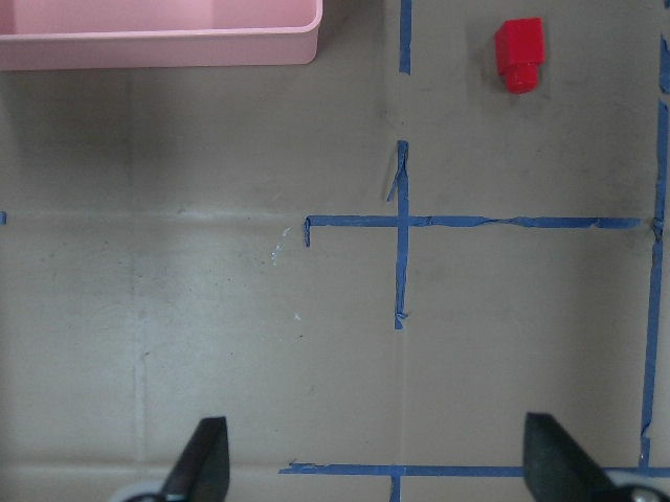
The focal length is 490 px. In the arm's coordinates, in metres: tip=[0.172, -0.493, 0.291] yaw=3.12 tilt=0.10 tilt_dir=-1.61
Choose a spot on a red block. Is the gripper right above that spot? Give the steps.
Red block: at (519, 52)
Spot straight below the gripper: (352, 313)
Offset right in the picture: about 0.143 m
Offset up in the picture: about 0.222 m
Picture right, in the arm's axes = (cos(yaw), sin(yaw)) = (cos(3.12), sin(3.12)) = (-1.000, 0.022)
Picture up, in the arm's axes = (-sin(yaw), cos(yaw)) = (-0.022, -1.000)
Move = offset right * picture right + offset up * picture up = 0.143 * (-1.000, 0.022) + 0.222 * (-0.022, -1.000) = (-0.148, -0.219) m
New position = tip + move = (0.172, -0.493) + (-0.148, -0.219) = (0.024, -0.712) m
Distance to move = sqrt((-0.148)^2 + (-0.219)^2) = 0.264 m
Lined up (within 0.02 m)? 0.264 >= 0.02, so no
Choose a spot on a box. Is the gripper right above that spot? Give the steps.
Box: at (157, 48)
Spot straight below the gripper: (352, 313)
Offset right in the picture: about -0.148 m
Offset up in the picture: about 0.217 m
Picture right, in the arm's axes = (cos(yaw), sin(yaw)) = (cos(3.12), sin(3.12)) = (-1.000, 0.022)
Picture up, in the arm's axes = (-sin(yaw), cos(yaw)) = (-0.022, -1.000)
Move = offset right * picture right + offset up * picture up = -0.148 * (-1.000, 0.022) + 0.217 * (-0.022, -1.000) = (0.143, -0.220) m
New position = tip + move = (0.172, -0.493) + (0.143, -0.220) = (0.315, -0.713) m
Distance to move = sqrt(0.143^2 + (-0.220)^2) = 0.262 m
Lined up (within 0.02 m)? 0.262 >= 0.02, so no
